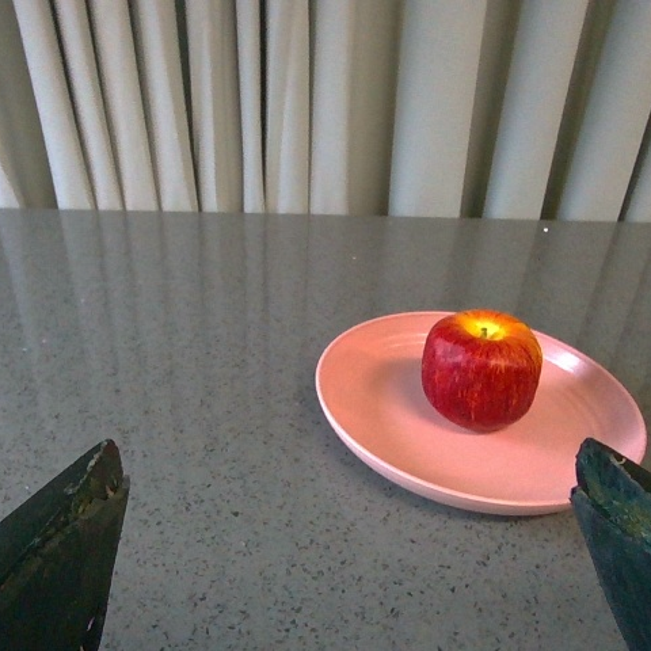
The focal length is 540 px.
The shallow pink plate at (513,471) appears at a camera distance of 12.3 inches.
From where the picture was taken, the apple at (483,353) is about 12.0 inches away.
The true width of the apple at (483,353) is 2.6 inches.
